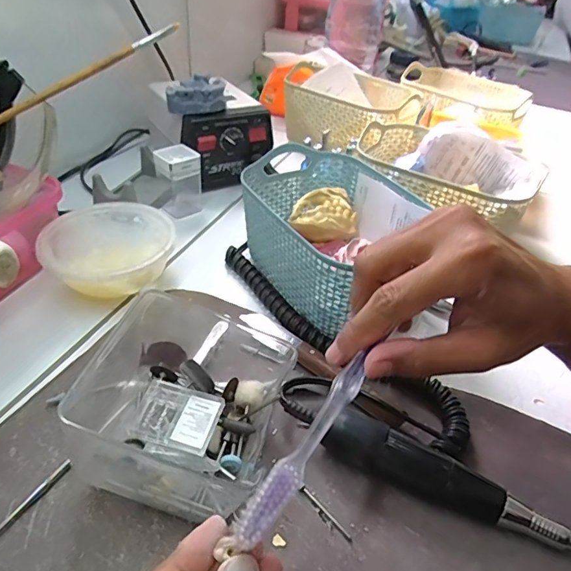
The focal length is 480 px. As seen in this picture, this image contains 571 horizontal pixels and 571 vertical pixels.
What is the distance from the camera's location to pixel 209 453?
0.880 ft

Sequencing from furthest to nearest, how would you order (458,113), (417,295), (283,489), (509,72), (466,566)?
1. (509,72)
2. (458,113)
3. (466,566)
4. (417,295)
5. (283,489)

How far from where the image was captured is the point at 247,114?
515 mm

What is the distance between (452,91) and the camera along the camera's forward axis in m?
0.705

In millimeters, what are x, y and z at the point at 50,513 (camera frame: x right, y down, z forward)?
(-123, 121, 252)

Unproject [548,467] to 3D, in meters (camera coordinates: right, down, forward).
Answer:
(0.165, 0.115, 0.293)

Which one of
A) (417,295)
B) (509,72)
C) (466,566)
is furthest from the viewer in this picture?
(509,72)

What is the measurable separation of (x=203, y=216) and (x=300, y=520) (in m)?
0.330

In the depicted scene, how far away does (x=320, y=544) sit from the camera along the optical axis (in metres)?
0.247

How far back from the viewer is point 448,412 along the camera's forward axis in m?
0.308

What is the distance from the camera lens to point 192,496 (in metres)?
0.257

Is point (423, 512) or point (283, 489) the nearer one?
point (283, 489)

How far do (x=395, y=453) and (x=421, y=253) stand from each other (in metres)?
0.114

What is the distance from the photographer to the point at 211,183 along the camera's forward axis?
53.3 centimetres

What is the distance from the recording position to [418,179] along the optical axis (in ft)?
1.396

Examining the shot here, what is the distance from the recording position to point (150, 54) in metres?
0.604

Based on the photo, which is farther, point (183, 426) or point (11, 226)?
point (11, 226)

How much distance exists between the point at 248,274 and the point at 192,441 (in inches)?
7.14

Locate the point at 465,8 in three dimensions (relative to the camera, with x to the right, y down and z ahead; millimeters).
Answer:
(505, -772, 1352)

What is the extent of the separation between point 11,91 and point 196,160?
158 mm

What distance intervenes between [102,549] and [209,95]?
407mm

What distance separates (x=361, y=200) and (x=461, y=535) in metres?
0.283

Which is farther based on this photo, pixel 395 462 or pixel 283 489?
pixel 395 462
